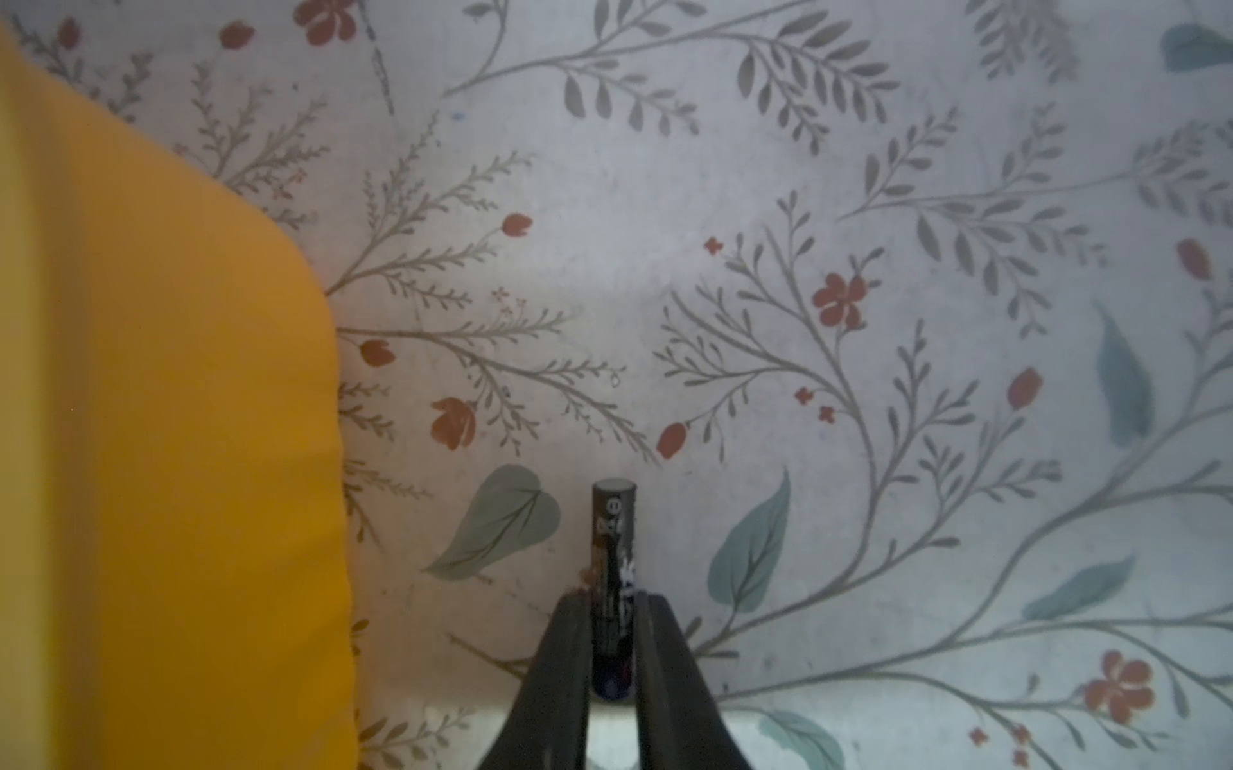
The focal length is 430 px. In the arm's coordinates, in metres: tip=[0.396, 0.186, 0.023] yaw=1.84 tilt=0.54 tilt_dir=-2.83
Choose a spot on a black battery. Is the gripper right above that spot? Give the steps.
Black battery: at (614, 547)
Going straight down, the gripper lands at: (613, 622)
Error right in the image ≈ 0.000 m
Error up in the image ≈ 0.016 m
Image right, in the arm's axes = (cos(yaw), sin(yaw)) = (cos(1.84), sin(1.84)) = (-0.266, 0.964)
Image up, in the arm's axes = (-sin(yaw), cos(yaw)) = (-0.964, -0.266)
Move = error right * image right + error up * image up = 0.000 * (-0.266, 0.964) + 0.016 * (-0.964, -0.266) = (-0.015, -0.004) m
Target = tip + move = (0.396, 0.186) + (-0.015, -0.004) = (0.381, 0.182) m
Length of the move = sqrt((-0.015)^2 + (-0.004)^2) = 0.016 m
Lined up (within 0.02 m)? 0.016 < 0.02, so yes
